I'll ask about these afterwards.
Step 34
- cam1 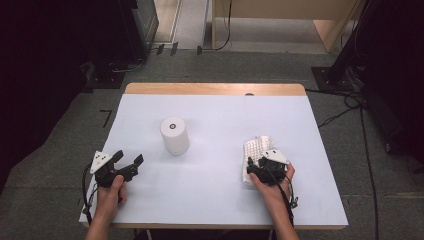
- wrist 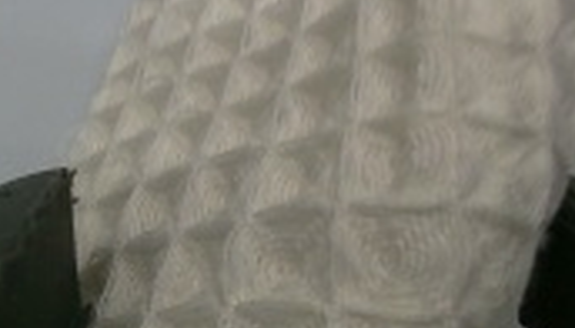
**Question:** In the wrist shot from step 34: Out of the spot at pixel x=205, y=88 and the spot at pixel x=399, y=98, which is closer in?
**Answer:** The spot at pixel x=399, y=98.

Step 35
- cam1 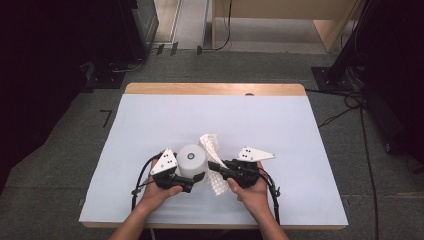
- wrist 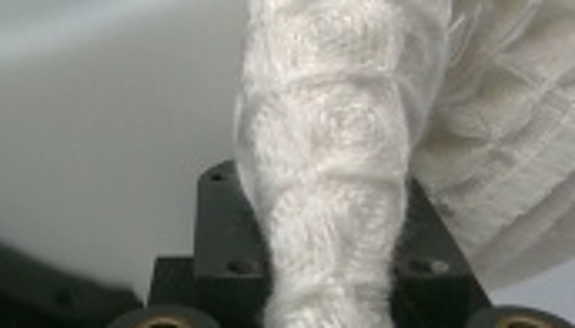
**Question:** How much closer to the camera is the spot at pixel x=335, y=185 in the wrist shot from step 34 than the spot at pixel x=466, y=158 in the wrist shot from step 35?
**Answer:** 1.6 inches.

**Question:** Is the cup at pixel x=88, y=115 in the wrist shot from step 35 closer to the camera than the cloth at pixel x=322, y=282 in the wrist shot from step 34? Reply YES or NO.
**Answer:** NO.

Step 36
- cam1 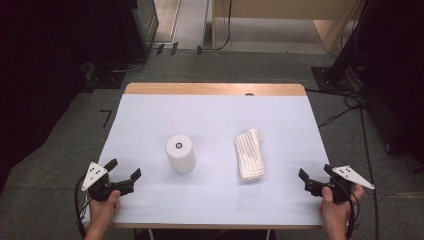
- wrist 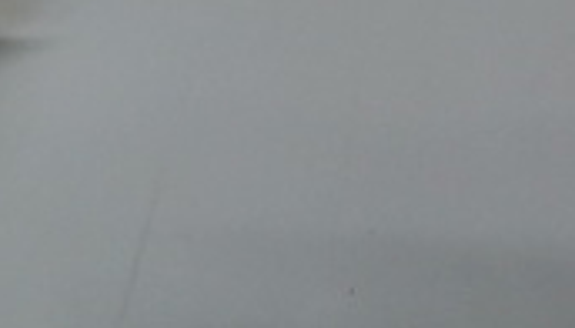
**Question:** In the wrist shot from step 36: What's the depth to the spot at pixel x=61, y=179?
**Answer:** 8.0 inches.

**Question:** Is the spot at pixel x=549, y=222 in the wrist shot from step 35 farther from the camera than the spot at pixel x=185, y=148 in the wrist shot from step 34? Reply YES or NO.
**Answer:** YES.

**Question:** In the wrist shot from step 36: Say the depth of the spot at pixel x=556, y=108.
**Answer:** 7.6 inches.

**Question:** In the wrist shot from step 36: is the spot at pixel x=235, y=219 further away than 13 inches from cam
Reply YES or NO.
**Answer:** NO.

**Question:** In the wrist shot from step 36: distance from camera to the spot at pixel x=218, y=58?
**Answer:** 9.2 inches.

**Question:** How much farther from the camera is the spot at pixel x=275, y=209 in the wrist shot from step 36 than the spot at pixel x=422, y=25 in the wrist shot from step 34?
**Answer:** 4.0 inches.

